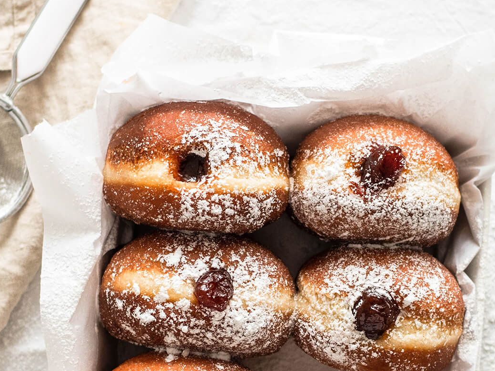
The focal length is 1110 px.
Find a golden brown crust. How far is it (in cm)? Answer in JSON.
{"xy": [173, 300], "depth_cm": 49.9}
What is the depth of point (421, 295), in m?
0.51
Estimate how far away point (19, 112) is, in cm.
57.6
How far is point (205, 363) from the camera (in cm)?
51.4
